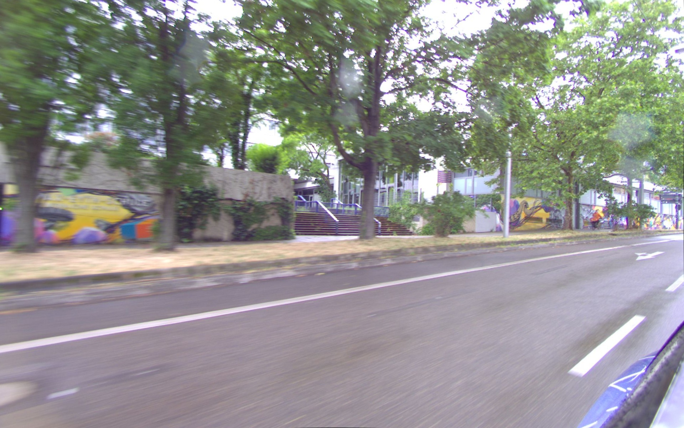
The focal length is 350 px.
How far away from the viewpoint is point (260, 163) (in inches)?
840

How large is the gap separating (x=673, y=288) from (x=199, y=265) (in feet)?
32.6

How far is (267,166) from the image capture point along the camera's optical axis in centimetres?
2116

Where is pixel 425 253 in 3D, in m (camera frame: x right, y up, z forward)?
(2.88, -1.38, 11.58)

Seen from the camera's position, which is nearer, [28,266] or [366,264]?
[28,266]

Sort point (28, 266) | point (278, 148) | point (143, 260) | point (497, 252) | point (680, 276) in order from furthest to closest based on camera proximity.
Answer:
point (278, 148), point (497, 252), point (680, 276), point (143, 260), point (28, 266)

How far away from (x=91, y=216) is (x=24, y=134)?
7391 millimetres

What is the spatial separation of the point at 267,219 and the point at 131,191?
6.32 metres

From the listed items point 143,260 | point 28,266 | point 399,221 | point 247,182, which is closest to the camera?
point 28,266

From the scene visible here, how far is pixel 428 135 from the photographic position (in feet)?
49.1

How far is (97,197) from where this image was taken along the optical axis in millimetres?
14869

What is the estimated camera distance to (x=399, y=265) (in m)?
9.82

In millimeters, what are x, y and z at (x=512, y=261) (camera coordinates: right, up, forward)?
(5465, -1565, 11027)

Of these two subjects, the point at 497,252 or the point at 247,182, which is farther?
the point at 247,182

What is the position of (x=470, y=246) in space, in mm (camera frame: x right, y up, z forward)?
(5352, -1429, 14189)

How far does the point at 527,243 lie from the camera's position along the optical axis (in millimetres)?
16458

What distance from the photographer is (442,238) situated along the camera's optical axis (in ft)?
48.8

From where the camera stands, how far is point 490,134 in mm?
14441

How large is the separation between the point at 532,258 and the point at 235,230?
13.1m

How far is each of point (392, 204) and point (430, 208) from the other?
1372cm

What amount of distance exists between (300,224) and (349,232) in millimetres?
3384

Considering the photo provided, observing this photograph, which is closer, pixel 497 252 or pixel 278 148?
pixel 497 252

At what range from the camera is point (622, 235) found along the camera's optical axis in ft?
77.5
